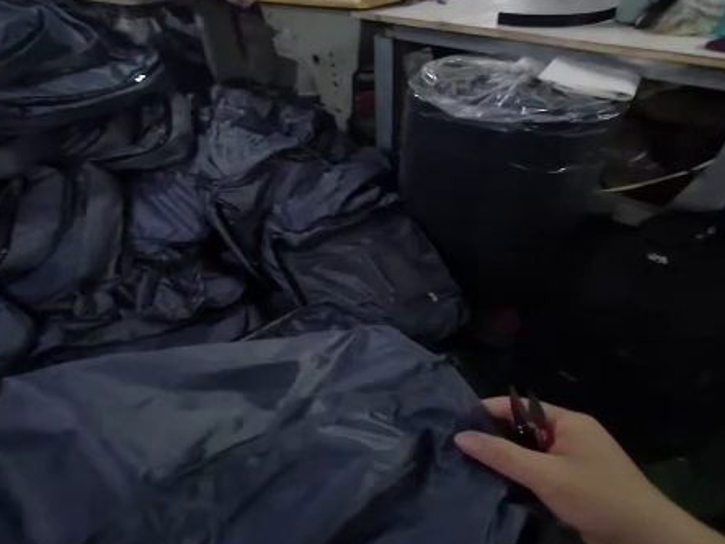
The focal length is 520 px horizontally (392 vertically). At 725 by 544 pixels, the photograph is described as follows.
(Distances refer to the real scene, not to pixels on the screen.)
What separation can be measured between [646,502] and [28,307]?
1.12m

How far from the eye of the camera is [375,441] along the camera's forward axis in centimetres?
33.5

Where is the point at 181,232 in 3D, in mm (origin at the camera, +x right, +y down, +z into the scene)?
(-393, -118, 1118)

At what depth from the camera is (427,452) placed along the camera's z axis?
33.1 cm

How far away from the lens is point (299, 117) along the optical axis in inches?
52.69

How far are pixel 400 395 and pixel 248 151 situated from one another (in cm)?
98.9

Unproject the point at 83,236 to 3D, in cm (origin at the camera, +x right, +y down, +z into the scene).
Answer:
(-57.8, -10.1, 106.4)

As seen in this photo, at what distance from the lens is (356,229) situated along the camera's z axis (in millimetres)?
1136

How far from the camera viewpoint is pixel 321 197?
44.57 inches

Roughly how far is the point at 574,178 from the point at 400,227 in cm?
40.5

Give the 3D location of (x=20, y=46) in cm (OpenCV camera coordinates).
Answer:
(-70.0, -61.2, 101.2)

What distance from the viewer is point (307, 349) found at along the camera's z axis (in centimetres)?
42.7

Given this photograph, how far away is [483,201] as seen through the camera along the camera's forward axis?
0.98 metres

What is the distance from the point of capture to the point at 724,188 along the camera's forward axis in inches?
34.24

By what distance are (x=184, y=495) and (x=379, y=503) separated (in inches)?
4.31

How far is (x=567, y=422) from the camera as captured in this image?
0.31 m
